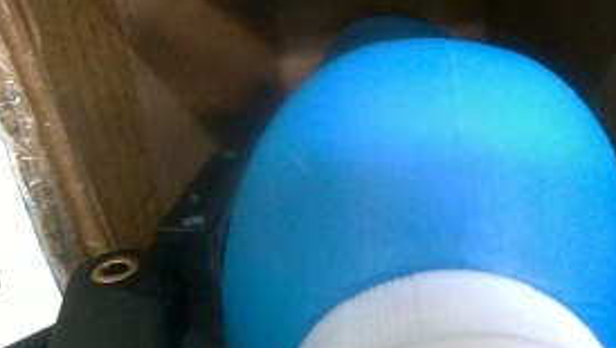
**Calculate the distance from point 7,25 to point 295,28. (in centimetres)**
~15.5 cm

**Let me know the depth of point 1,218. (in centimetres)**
~28.0 cm

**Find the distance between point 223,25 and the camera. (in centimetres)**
~14.7 cm

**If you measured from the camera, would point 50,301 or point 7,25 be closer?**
Point 7,25

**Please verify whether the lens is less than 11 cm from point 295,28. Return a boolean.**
False

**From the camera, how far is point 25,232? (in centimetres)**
~28.0 cm

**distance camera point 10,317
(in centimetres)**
~30.0 cm

